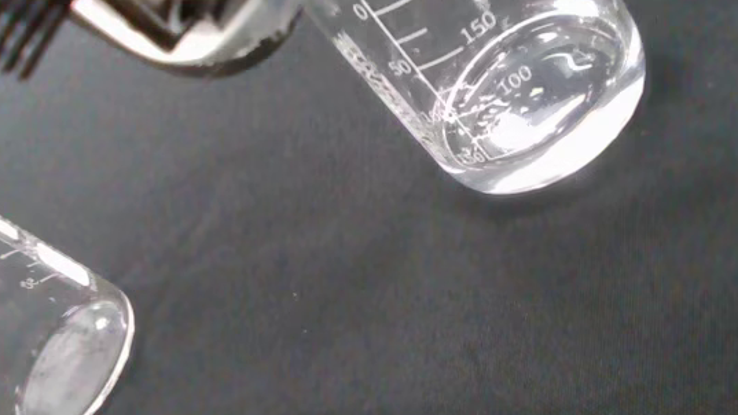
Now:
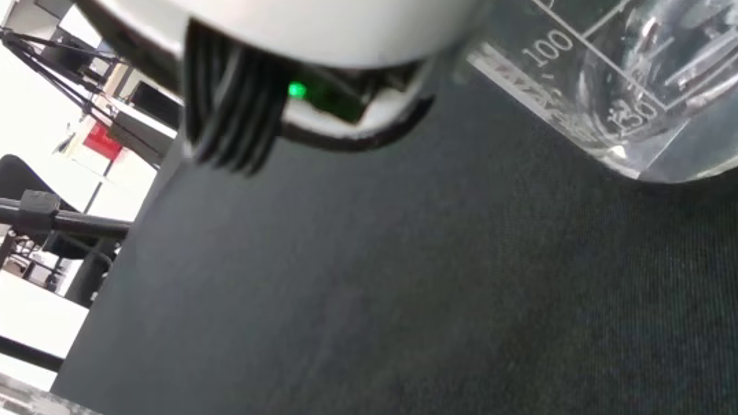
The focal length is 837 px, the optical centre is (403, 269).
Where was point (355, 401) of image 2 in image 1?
[243, 261]
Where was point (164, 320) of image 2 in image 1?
[11, 133]
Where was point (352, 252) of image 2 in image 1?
[239, 139]
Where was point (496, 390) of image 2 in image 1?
[357, 278]
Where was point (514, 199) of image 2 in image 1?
[382, 148]
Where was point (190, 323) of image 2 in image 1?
[49, 146]
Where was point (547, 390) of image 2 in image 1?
[391, 286]
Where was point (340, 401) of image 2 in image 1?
[229, 258]
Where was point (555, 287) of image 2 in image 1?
[405, 222]
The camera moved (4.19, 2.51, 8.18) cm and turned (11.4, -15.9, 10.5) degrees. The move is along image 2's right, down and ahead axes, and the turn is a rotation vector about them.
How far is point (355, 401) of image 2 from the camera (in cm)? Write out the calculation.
In image 1: (243, 261)
Lens distortion: small
With the camera's turn undone = (243, 261) rotated by (-11.4, 15.9, -10.5) degrees = (493, 437)
Parallax in x = 493 - 355 = 138 px
Pixels from centre = 493 - 403 = 90 px
Depth = (focal length × move right - pixels from centre × move ahead) / parallax = (837 × 4.19 - 90 × 8.18) / 138 = (3507.03 - 736.2) / 138 = 2770.83 / 138 = 20.1 cm
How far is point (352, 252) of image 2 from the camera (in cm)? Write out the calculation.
In image 1: (239, 139)
Lens distortion: small
With the camera's turn undone = (239, 139) rotated by (-11.4, 15.9, -10.5) degrees = (468, 318)
Parallax in x = 468 - 352 = 116 px
Pixels from centre = 468 - 403 = 65 px
Depth = (focal length × move right - pixels from centre × move ahead) / parallax = (837 × 4.19 - 65 × 8.18) / 116 = (3507.03 - 531.7) / 116 = 2975.33 / 116 = 25.6 cm
